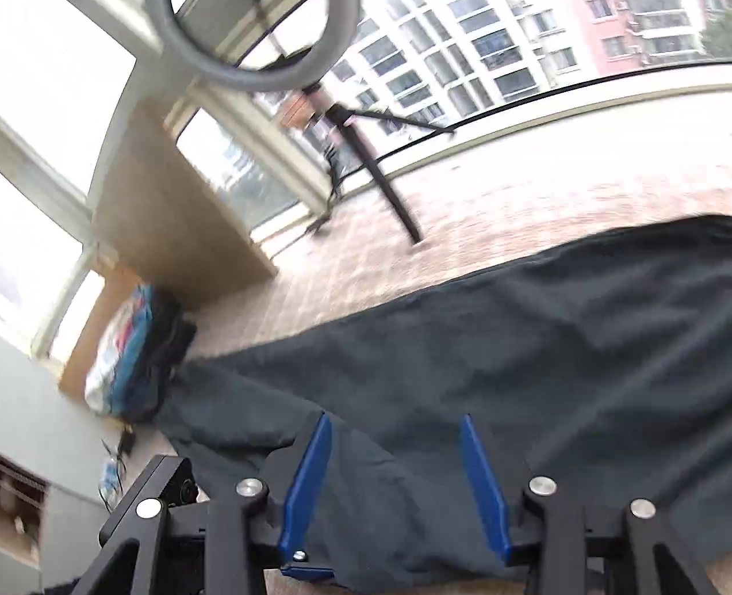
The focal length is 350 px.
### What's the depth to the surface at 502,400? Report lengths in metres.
Around 0.259 m.

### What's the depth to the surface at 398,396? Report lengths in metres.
Around 0.331 m.

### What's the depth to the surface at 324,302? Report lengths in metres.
Around 0.531 m.

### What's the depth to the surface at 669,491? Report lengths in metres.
Around 0.134 m.

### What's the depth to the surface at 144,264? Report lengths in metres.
Around 0.797 m.

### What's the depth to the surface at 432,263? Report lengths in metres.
Around 0.428 m.

